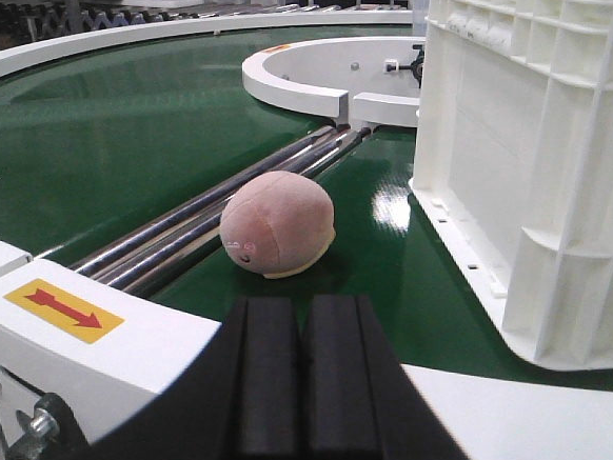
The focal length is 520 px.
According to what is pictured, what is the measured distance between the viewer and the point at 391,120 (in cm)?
72.9

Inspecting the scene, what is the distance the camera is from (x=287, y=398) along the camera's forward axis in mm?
84

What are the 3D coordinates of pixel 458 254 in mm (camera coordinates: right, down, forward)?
(123, 20, 428)

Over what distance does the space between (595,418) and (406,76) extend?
1.05 m

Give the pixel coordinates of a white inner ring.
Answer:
[314, 76]

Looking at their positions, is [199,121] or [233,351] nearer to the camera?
[233,351]

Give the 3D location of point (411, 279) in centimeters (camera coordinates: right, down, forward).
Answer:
(8.2, 3.9, 41.6)

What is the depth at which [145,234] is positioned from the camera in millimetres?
490

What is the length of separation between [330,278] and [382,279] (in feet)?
0.14

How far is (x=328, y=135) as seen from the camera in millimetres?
741

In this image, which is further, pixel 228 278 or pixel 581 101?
pixel 228 278

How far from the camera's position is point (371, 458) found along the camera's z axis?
73 millimetres

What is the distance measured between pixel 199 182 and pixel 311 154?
0.508ft

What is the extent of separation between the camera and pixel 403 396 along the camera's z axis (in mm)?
83

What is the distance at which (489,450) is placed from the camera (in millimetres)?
246

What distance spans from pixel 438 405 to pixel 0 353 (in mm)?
252

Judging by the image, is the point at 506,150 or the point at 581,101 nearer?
the point at 581,101

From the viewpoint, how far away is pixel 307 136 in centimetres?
73.2
